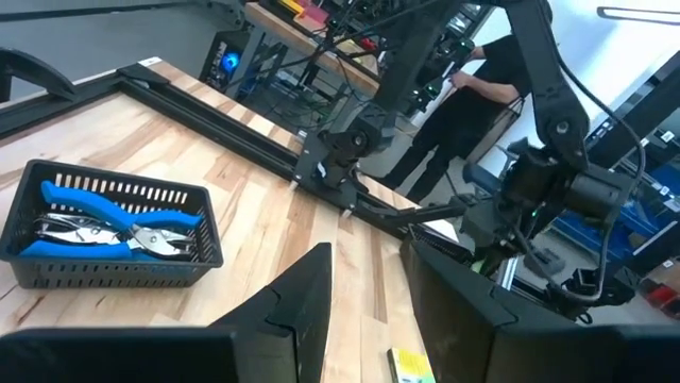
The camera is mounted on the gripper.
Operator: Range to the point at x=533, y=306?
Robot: 6.5 centimetres
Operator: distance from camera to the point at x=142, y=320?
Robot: 29.9 centimetres
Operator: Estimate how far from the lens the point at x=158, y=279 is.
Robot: 31.6 centimetres
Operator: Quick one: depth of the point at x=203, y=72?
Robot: 239.3 centimetres
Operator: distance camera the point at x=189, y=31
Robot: 343.8 centimetres
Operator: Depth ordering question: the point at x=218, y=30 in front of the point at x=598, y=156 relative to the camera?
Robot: no
